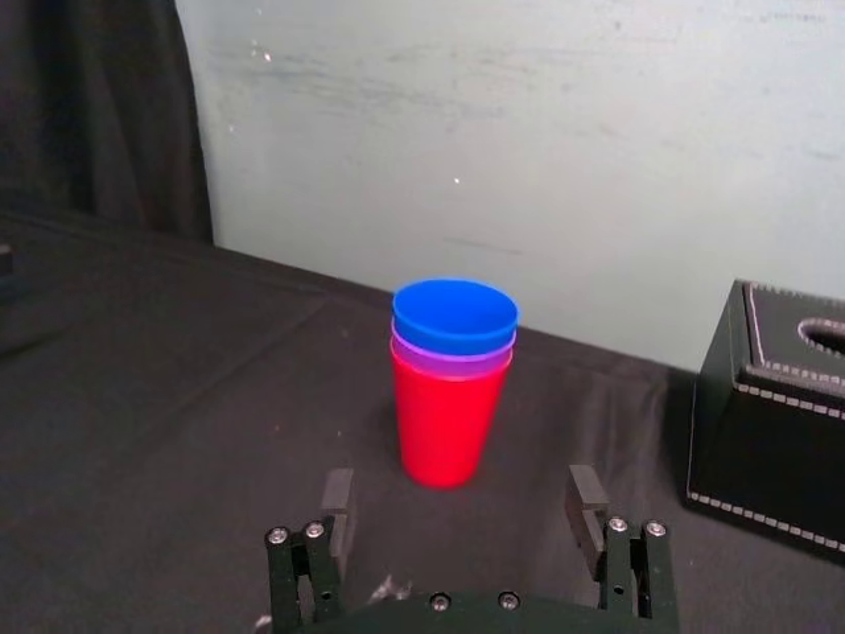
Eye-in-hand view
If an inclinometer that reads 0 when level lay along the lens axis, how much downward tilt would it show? 28°
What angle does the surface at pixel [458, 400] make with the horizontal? 83°
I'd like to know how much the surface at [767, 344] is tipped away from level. 1°
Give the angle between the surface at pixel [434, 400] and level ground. 82°
